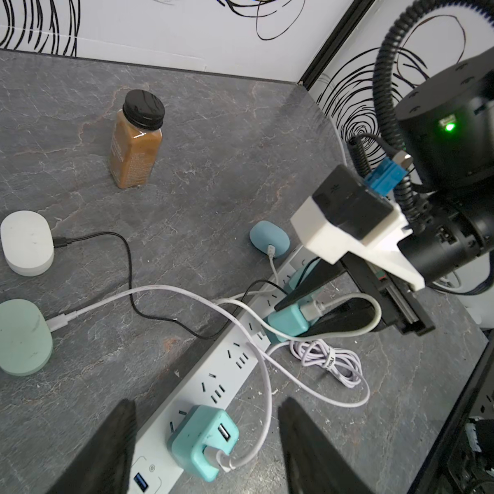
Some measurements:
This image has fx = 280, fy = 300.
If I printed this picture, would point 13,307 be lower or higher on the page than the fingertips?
higher
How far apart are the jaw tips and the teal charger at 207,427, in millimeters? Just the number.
130
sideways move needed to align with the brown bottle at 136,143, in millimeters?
left 76
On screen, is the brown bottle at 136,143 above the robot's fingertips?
yes
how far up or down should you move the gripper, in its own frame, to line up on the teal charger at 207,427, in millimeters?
down 114
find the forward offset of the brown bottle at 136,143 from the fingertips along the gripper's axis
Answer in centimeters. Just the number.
25.4
